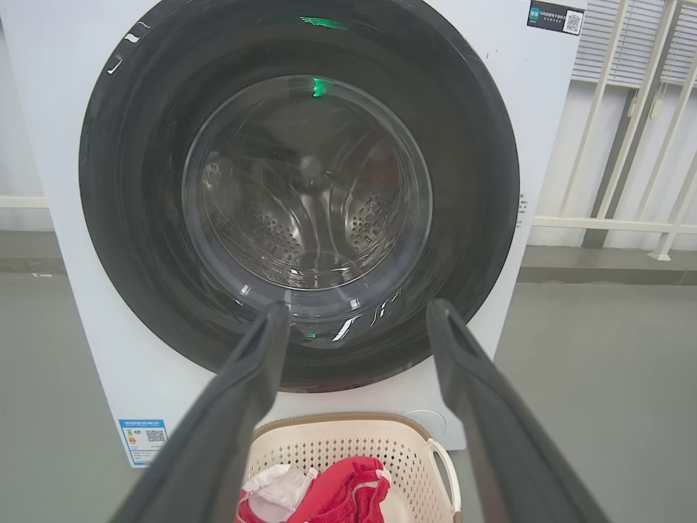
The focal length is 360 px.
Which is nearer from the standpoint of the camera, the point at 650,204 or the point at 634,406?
the point at 634,406

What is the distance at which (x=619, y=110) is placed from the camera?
4.008 feet

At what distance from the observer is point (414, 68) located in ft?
1.197

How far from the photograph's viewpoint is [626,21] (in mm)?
1074

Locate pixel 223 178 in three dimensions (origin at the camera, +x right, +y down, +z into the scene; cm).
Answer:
(-14.9, -10.0, 43.4)

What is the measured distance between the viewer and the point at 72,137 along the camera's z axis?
0.368 meters

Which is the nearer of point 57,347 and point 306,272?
point 306,272

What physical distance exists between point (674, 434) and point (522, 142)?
857 mm

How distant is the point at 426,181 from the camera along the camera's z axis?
1.430 feet

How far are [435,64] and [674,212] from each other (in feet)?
5.042

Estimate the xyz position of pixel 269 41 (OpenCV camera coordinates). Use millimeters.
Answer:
(-74, -210, 344)

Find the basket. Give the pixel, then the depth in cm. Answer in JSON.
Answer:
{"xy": [343, 444], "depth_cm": 55.2}

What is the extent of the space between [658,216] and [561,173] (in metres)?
0.450

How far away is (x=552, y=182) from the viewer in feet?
4.365

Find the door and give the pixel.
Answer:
(300, 196)

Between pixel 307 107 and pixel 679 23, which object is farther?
pixel 679 23

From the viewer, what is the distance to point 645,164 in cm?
127.1

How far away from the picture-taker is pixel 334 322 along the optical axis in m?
0.491

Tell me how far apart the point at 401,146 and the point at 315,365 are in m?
0.306
